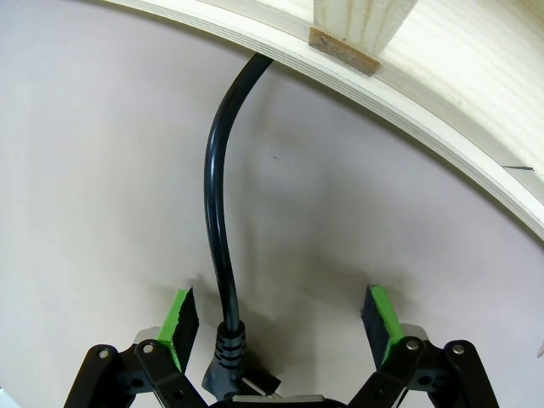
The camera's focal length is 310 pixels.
Given the point at column 324, row 42 and the point at column 308, row 325, return the one farther from the camera.
(A) the point at column 308, row 325
(B) the point at column 324, row 42
(A) the point at column 308, row 325
Check whether the distance from the camera to the point at column 47, row 119 is below 60 millimetres.
(A) No
(B) Yes
(A) No
Give the 3D distance separating the point at column 324, row 42 and the point at column 47, row 119.
(A) 176 millimetres
(B) 373 millimetres
(A) 176 millimetres
How much deeper does the point at column 102, row 55 sit in the image than the point at column 286, row 42?
(A) 125 millimetres
(B) 61 millimetres
(C) 29 millimetres
(D) 259 millimetres
(B) 61 millimetres
Is the point at column 193, row 138 less than 70 millimetres out from the lens?
(A) Yes
(B) No
(B) No
Depth estimate for the point at column 334, row 339, please.
(A) 153 millimetres
(B) 100 millimetres
(C) 66 millimetres
(D) 232 millimetres
(A) 153 millimetres
From the point at column 308, row 325, how far is the point at column 102, row 55?
(A) 281 millimetres
(B) 189 millimetres
(B) 189 millimetres
